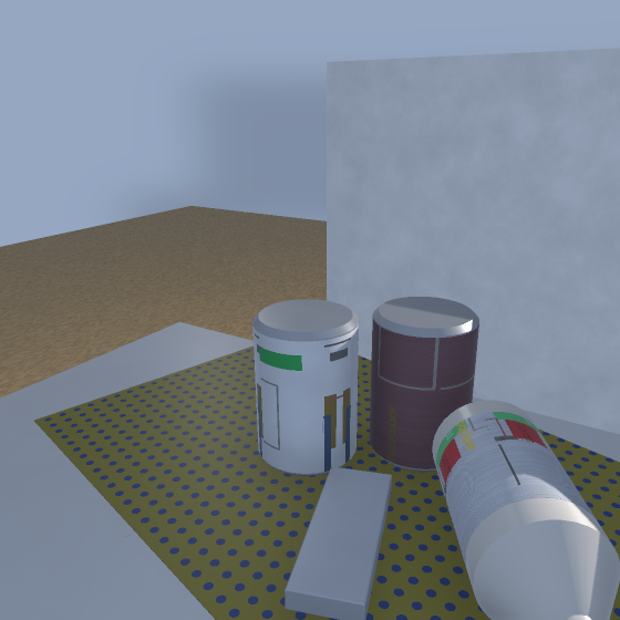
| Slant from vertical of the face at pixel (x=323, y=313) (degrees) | 90 |
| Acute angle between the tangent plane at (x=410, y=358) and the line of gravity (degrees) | 0 |
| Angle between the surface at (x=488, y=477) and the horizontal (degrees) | 34 |
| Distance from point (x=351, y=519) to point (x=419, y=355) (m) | 0.11 |
